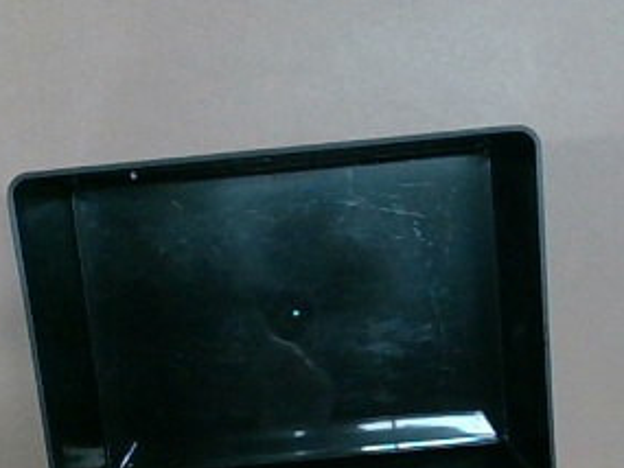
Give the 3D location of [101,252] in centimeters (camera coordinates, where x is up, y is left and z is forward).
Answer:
(-1.4, 15.4, 62.1)

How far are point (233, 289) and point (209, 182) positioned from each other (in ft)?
0.262

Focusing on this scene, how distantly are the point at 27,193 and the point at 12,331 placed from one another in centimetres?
14.7

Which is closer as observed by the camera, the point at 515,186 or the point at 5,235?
the point at 515,186

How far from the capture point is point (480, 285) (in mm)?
619

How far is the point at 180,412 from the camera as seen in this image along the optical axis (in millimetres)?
633

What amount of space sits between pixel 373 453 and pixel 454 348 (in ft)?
0.327

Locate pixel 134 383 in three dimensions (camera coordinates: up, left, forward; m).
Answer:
(-0.113, 0.133, 0.631)

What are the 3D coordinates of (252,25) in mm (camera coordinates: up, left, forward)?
(145, 41, 605)

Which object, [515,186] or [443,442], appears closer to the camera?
[515,186]

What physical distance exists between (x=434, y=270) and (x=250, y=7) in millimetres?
227

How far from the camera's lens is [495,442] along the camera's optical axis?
62.6cm

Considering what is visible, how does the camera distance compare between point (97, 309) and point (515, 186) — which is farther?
point (97, 309)

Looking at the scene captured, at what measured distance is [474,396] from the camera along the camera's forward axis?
2.058 feet

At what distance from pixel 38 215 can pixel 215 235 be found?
12.8 centimetres

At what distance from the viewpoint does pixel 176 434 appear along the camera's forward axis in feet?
2.080

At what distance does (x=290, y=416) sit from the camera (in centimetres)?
63.2

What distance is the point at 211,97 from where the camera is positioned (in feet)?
2.003

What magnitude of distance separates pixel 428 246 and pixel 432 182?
4.6 centimetres

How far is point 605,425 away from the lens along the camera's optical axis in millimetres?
628

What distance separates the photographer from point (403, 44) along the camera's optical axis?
0.606 m
